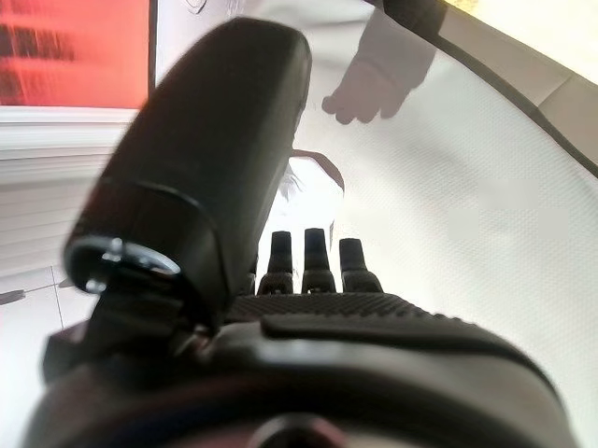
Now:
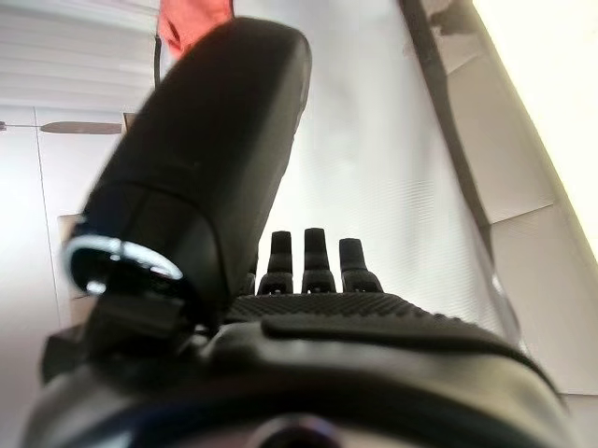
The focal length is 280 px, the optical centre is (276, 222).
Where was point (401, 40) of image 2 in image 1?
[477, 87]
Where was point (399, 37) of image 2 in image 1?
[473, 85]
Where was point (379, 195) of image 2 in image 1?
[569, 267]
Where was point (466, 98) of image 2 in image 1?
[573, 124]
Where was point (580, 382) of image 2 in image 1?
out of view
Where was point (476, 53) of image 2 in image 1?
[554, 79]
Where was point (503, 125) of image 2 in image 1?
out of view
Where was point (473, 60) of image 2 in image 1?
[554, 86]
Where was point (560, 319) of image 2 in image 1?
out of view
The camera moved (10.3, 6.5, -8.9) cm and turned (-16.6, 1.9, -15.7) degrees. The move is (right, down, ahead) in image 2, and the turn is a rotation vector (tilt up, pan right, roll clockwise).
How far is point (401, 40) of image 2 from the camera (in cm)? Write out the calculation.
In image 1: (477, 87)
Lens distortion: small
Without the rotation = (477, 87) rotated by (16.6, -1.9, 15.7) degrees = (541, 48)
Disparity in x = 541 − 401 = 140 px
Pixels from centre = 541 − 276 = 265 px
Depth = (focal length × move right − pixels from centre × move ahead) / disparity = (280 × 10.3 − 265 × (-8.9)) / 140 = (2884 − (-2358.5)) / 140 = 5242.5 / 140 = 37.4 cm
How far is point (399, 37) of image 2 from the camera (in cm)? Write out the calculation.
In image 1: (473, 85)
Lens distortion: small
Without the rotation = (473, 85) rotated by (16.6, -1.9, 15.7) degrees = (538, 45)
Disparity in x = 538 − 399 = 139 px
Pixels from centre = 538 − 276 = 262 px
Depth = (focal length × move right − pixels from centre × move ahead) / disparity = (280 × 10.3 − 262 × (-8.9)) / 139 = (2884 − (-2331.8)) / 139 = 5215.8 / 139 = 37.5 cm
